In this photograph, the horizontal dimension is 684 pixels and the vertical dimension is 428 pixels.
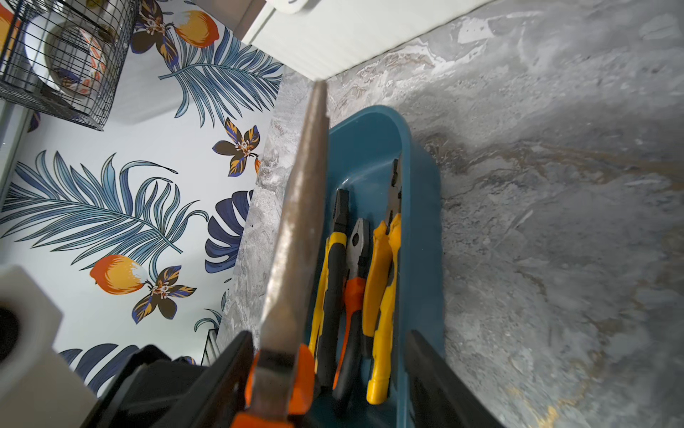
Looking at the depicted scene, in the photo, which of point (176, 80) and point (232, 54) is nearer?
point (176, 80)

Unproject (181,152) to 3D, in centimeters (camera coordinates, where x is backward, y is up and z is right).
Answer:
(-53.0, 11.7, -33.0)

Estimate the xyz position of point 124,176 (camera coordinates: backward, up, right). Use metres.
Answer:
(-0.477, 0.062, -0.413)

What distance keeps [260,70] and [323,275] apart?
0.558 metres

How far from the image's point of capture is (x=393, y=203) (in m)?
0.199

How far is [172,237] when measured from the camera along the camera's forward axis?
53.3 centimetres

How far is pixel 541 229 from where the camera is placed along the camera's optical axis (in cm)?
14.2

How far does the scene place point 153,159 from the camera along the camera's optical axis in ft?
1.647

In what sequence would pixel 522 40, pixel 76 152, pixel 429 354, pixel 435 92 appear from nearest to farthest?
pixel 429 354 < pixel 522 40 < pixel 435 92 < pixel 76 152

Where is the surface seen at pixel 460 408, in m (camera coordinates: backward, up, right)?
(-0.061, -0.047, 0.033)

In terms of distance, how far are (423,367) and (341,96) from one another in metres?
0.342

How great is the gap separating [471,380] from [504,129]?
0.159m

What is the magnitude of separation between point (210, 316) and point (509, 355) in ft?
2.047

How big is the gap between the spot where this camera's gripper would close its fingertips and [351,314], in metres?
0.125

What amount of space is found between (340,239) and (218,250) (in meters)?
0.446

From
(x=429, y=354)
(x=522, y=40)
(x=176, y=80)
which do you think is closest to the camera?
(x=429, y=354)

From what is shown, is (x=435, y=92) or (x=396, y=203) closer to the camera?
(x=396, y=203)

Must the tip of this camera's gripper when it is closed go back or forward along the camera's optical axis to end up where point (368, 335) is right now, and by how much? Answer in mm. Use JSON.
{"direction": "forward", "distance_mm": 98}

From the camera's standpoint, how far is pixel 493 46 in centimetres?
19.1

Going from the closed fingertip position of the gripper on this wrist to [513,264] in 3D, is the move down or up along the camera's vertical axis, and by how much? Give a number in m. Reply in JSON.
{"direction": "up", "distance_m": 0.019}

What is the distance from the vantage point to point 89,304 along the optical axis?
463 mm

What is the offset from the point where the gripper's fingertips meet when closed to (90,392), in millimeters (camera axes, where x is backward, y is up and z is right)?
(-7, -22, -103)

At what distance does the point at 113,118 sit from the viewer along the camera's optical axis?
0.458 meters

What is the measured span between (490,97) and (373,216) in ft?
0.437

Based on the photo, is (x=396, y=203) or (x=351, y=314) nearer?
(x=396, y=203)

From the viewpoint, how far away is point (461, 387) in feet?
0.217

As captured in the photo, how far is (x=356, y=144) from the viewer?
0.811ft
